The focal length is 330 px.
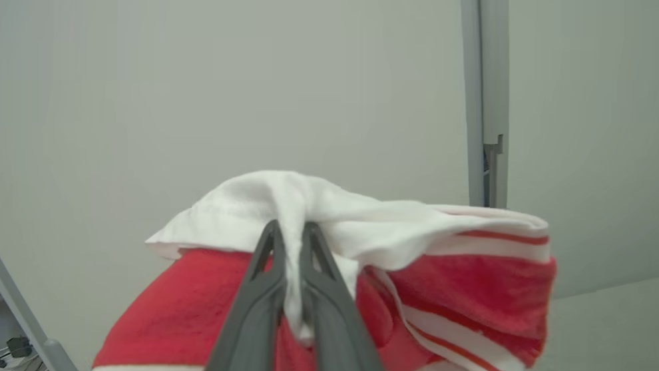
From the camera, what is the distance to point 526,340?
0.15 m

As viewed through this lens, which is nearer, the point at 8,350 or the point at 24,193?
the point at 24,193

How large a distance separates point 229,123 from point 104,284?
1.435 feet

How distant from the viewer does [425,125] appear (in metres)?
0.59

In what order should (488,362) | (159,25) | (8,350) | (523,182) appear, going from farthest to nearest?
(8,350), (523,182), (159,25), (488,362)

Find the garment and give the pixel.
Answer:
(458, 298)

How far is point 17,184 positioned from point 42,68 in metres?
0.23

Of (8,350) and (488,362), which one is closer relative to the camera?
(488,362)

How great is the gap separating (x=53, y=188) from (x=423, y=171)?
690 millimetres

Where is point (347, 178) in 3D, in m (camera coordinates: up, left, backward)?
(0.012, -0.033, -0.602)

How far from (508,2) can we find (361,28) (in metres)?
0.23

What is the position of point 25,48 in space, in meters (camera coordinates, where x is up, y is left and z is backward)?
(0.228, 0.496, -0.482)

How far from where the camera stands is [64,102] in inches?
20.23

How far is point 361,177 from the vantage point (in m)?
0.60

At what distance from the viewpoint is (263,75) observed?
540mm

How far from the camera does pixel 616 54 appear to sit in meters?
0.56

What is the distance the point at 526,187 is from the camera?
2.051ft

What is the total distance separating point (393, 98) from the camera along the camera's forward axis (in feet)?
1.88
